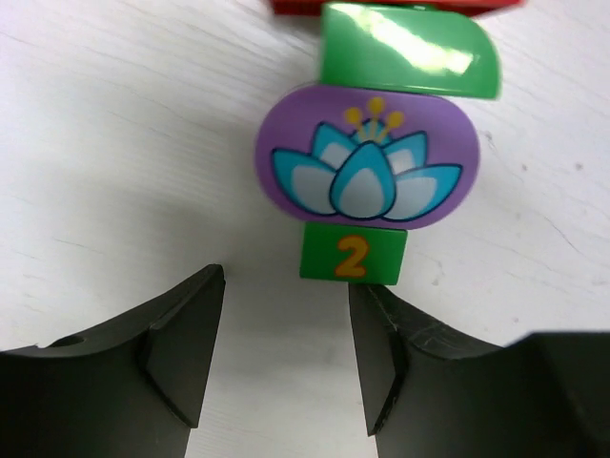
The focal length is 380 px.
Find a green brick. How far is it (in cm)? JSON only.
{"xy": [369, 258], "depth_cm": 11.2}
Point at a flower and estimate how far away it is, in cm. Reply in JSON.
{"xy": [360, 176], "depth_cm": 9.9}
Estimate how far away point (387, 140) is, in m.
0.096
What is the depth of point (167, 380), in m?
0.091
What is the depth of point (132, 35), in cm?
11.9
